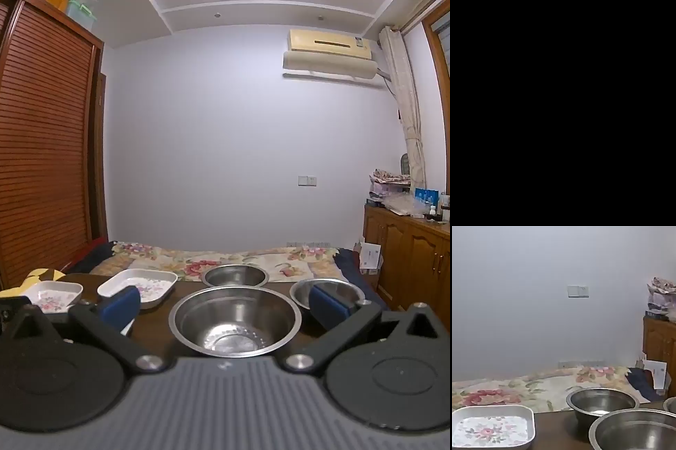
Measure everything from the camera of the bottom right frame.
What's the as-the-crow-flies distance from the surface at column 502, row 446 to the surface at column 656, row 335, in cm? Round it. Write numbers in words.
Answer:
two hundred nineteen centimetres
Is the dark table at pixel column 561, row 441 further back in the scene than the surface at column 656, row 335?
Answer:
nope
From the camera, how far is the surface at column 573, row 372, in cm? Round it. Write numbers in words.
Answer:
one hundred seventy centimetres
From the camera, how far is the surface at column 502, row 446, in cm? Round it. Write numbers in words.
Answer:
forty-four centimetres
